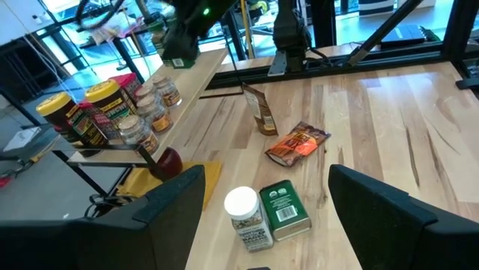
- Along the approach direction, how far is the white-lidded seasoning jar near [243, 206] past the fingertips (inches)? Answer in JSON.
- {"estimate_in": 6.5}
